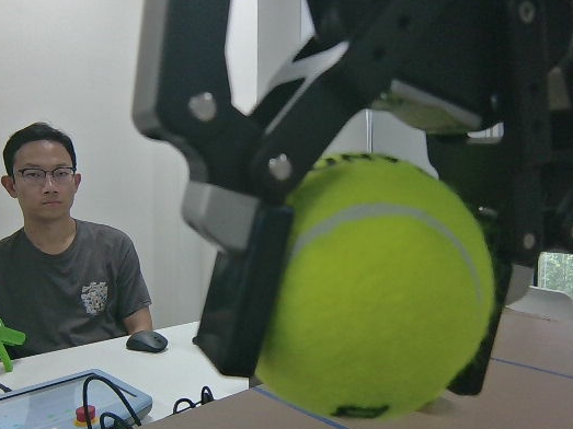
Query: Can you tell how far the ball seen at (386,282) is from the camera?
Result: Somewhere near 10.6 centimeters.
Query: Which is at a greater distance from the camera, pixel (13,147) or pixel (291,228)?
Result: The more distant is pixel (13,147).
Query: So how far away from us is the operator seen at (50,271) in this picture?
Result: Around 139.3 centimeters.
Query: How much distance separates the camera from pixel (256,428)?
Result: I'd say 62.2 centimeters.
Query: From where the camera sits, does pixel (119,326) lie nearer than pixel (213,148)?
Result: no
